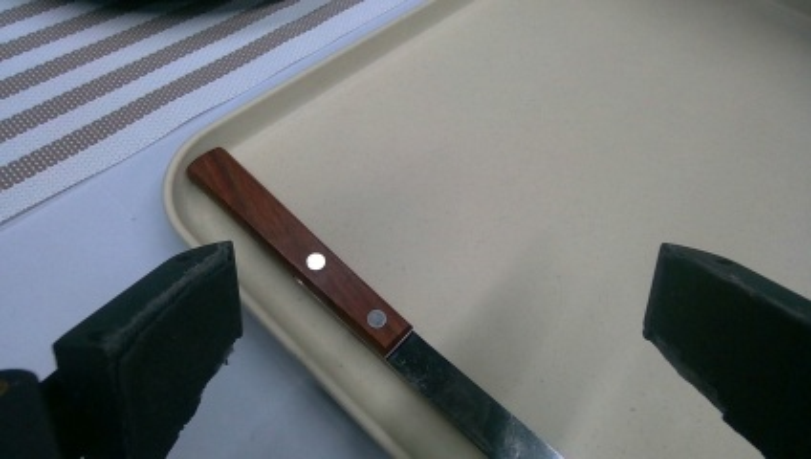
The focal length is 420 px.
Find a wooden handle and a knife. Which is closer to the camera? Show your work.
Wooden handle: pixel (215, 171), depth ≈ 15.0 cm
Knife: pixel (490, 427), depth ≈ 12.2 cm
Comparison: 12.2 < 15.0
Answer: knife
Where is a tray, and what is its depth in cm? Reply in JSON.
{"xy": [530, 138], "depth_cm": 19.1}
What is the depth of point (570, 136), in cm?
19.5
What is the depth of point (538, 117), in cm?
19.9
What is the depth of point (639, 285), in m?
0.158
